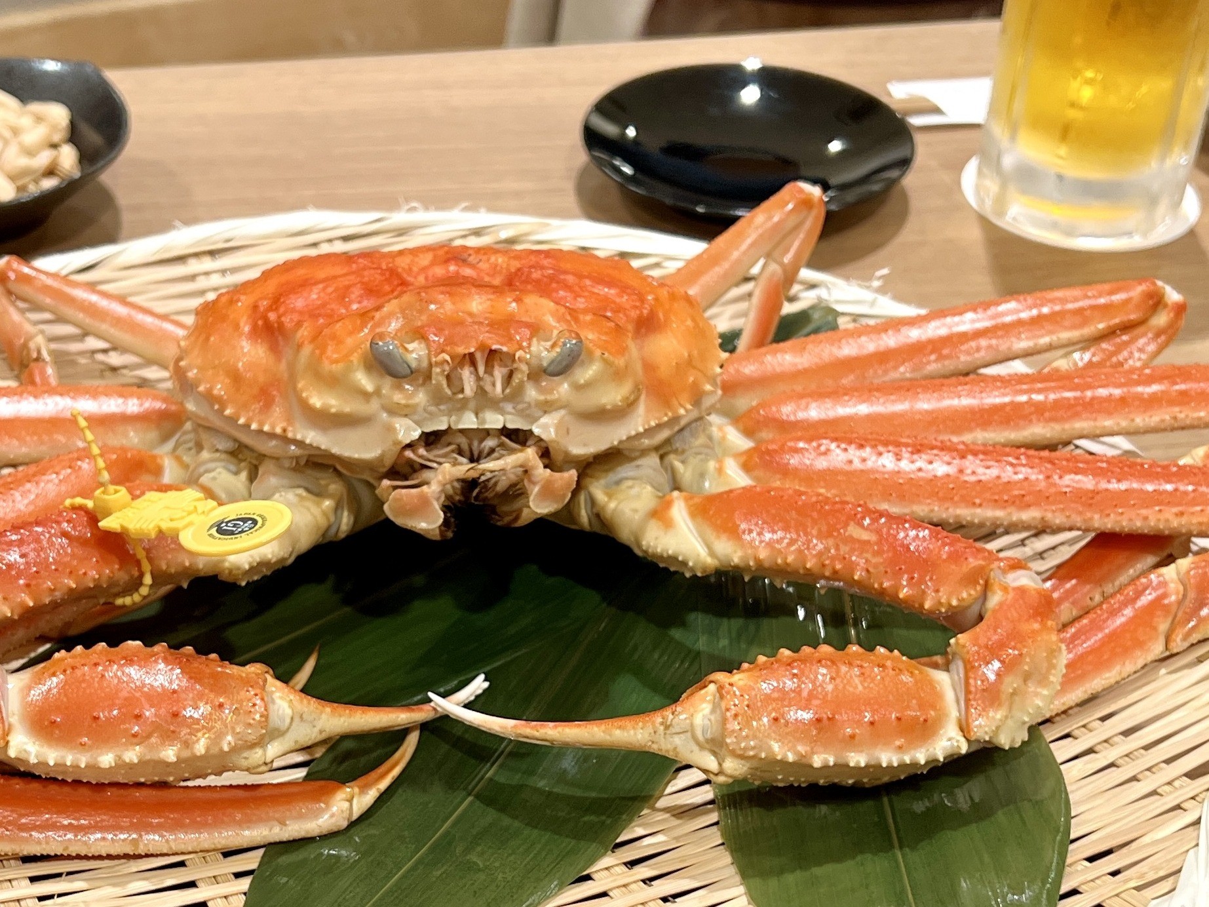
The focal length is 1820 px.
depth at the orange crab shell seen at column 446, row 324: 444 mm
the round yellow tag seen at column 237, row 529 depth from viewpoint: 435 mm
the black shallow plate seen at column 746, row 138 depth value: 697 mm
camera range to the yellow plastic tag seen at column 160, row 513: 434 mm
closer to viewer the spot at pixel column 926, row 80 vs the spot at pixel column 132, row 411: the spot at pixel column 132, row 411
the spot at pixel column 415, row 656 or the spot at pixel column 1107, row 143 farther away: the spot at pixel column 1107, row 143
the round yellow tag seen at column 237, row 529 distance from the black shallow plate seen at column 746, row 138: 329 mm
the yellow plastic tag seen at column 160, row 513 distance from the orange crab shell seen at column 446, row 324: 82 mm
